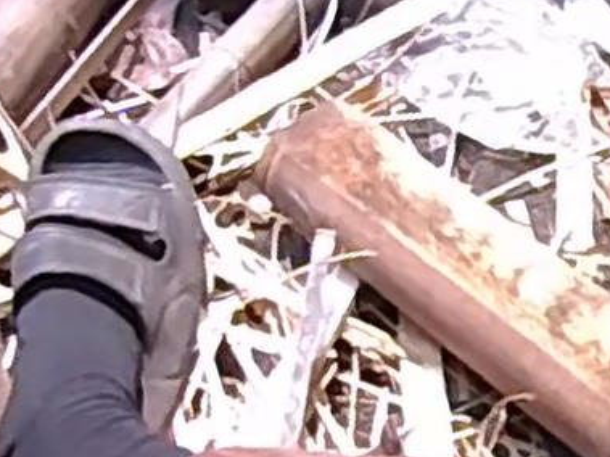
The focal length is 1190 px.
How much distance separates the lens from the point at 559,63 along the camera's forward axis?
86.5cm

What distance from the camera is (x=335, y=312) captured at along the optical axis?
0.738 meters

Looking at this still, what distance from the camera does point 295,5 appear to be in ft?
2.788

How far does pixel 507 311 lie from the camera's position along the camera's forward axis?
667 mm

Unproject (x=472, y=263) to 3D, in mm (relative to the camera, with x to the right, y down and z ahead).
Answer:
(97, 20, 688)

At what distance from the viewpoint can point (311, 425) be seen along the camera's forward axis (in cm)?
70.2

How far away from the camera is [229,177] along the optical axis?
819 millimetres

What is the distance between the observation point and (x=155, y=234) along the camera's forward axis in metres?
0.718

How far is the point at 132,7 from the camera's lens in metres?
0.912

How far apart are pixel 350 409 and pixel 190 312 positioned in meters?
0.112

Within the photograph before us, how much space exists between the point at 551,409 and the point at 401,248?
129 millimetres

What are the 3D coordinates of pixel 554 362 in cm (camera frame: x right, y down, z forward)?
(13.6, 7.3, 64.8)

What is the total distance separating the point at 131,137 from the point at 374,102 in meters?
0.186

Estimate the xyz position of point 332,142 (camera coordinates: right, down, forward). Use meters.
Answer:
(0.018, -0.055, 0.756)

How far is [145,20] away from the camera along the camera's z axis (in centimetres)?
91.5
